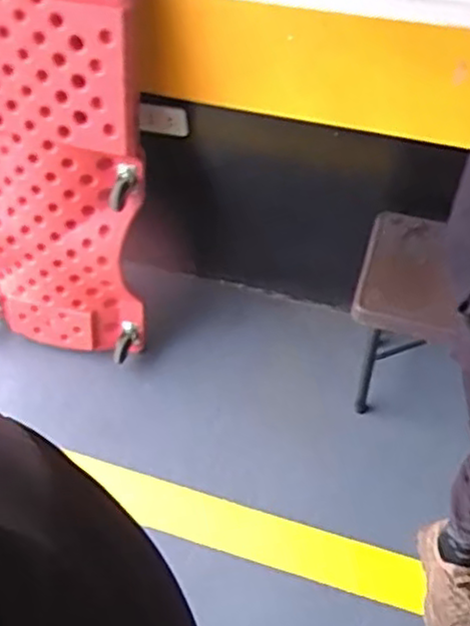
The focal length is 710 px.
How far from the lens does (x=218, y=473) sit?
1.991 meters

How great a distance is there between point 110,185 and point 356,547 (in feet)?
3.179

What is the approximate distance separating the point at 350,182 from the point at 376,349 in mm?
416

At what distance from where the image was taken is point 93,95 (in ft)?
4.884

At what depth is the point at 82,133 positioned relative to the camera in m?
1.575

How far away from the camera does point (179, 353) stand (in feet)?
6.624

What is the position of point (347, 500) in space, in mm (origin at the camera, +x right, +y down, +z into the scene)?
(285, 477, 1833)

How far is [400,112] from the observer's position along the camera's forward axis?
1.456 m

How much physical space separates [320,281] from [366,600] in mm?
867

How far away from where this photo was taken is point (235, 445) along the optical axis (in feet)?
6.470

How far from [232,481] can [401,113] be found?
107.1 cm

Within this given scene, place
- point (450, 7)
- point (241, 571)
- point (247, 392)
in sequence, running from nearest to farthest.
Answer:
1. point (450, 7)
2. point (241, 571)
3. point (247, 392)

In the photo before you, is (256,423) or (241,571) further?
(256,423)

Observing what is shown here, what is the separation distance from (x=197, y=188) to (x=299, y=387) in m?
0.588

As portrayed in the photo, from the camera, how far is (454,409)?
1712mm

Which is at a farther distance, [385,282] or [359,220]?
[359,220]

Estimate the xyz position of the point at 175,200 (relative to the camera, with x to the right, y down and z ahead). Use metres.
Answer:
(-0.161, -0.305, 1.912)

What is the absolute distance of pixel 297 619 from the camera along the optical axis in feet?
4.888

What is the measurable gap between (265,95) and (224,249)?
1.905 feet

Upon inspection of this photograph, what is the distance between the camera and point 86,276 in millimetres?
1795

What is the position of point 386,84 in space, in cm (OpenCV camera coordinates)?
(30.4, -46.0, 142.4)

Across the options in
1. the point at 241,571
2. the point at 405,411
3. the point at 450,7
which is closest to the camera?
the point at 450,7
